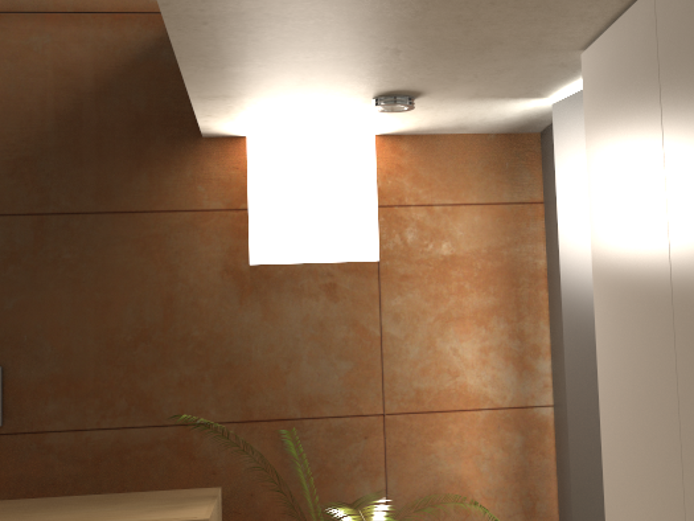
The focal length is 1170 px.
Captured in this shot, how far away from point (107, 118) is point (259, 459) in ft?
5.60

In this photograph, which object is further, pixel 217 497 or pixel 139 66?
pixel 139 66

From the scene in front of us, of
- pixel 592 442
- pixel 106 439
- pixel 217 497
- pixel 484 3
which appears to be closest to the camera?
pixel 484 3

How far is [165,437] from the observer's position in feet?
17.7

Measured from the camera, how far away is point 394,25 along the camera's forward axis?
3.65 metres

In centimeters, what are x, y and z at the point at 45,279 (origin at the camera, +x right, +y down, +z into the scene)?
(-134, 8, 542)

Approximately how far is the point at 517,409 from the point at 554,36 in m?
2.23

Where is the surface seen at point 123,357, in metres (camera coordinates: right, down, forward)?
(-1.00, 0.43, 5.41)

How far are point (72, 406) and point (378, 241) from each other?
1.56 metres

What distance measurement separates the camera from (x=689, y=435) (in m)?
3.05

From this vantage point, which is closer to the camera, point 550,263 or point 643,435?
point 643,435

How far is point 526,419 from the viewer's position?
18.1 feet

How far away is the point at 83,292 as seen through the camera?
5427 mm

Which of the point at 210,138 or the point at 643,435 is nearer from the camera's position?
the point at 643,435

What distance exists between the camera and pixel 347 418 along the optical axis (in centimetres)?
546

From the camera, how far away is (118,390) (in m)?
5.41

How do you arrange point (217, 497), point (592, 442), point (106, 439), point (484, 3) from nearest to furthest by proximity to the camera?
1. point (484, 3)
2. point (592, 442)
3. point (217, 497)
4. point (106, 439)

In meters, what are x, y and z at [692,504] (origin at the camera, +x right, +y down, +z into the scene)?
(0.91, 0.65, 3.05)

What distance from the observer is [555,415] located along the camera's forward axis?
5.46 metres

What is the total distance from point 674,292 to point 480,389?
96.4 inches

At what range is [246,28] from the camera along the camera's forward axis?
3.66 meters

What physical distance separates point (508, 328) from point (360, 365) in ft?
2.37

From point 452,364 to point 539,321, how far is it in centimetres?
47
